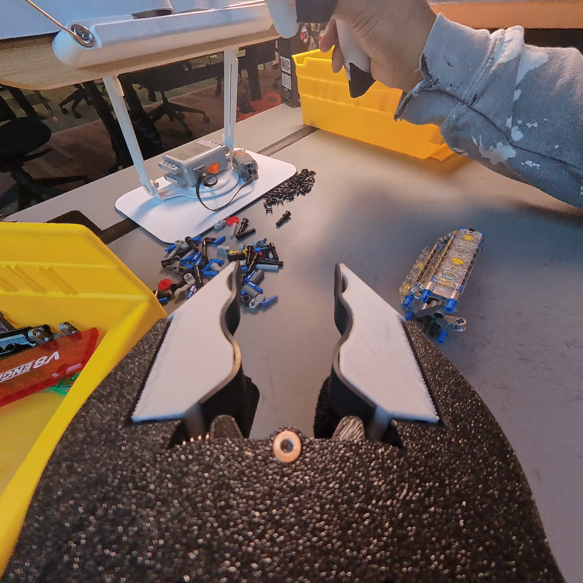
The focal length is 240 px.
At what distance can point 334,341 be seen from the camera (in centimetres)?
19.2

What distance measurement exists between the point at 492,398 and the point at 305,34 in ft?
2.183

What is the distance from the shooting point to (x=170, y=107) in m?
2.379

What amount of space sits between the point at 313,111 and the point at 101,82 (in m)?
2.580

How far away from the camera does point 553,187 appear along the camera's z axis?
0.808 feet

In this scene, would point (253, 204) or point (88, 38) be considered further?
point (253, 204)

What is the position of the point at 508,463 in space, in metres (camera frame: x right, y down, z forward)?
(0.047, 0.037, 0.053)

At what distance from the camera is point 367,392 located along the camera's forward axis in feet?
0.221

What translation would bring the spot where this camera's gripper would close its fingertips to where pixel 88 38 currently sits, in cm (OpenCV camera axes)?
(-13.6, -15.5, 1.1)

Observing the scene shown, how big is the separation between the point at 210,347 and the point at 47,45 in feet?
0.787

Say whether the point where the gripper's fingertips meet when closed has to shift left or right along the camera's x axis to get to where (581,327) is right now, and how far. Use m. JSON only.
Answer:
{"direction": "right", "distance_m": 0.221}

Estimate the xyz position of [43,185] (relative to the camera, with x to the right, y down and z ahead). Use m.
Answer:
(-1.470, -0.629, 1.450)

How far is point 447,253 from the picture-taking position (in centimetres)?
19.3

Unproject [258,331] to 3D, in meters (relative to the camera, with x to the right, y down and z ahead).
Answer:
(-0.027, 0.033, 0.201)

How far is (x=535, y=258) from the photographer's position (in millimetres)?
233

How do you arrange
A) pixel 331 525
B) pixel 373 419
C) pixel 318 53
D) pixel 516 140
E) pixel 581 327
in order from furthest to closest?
1. pixel 318 53
2. pixel 516 140
3. pixel 581 327
4. pixel 373 419
5. pixel 331 525

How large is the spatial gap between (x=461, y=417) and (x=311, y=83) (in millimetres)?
534

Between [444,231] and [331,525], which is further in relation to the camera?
[444,231]

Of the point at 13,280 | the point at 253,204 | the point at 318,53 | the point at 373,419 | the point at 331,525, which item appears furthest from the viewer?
the point at 318,53

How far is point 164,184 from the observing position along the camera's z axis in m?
0.363

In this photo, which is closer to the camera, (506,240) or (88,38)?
(88,38)

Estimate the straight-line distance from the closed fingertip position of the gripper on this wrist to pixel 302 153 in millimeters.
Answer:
339

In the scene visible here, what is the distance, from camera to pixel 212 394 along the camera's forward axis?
0.066 meters

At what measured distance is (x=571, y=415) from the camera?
5.92 inches

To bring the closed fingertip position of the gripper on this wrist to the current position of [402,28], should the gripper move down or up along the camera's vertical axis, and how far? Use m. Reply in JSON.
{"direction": "up", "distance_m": 0.212}

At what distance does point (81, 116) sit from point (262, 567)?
4407 millimetres

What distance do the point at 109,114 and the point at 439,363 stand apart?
208.7 centimetres
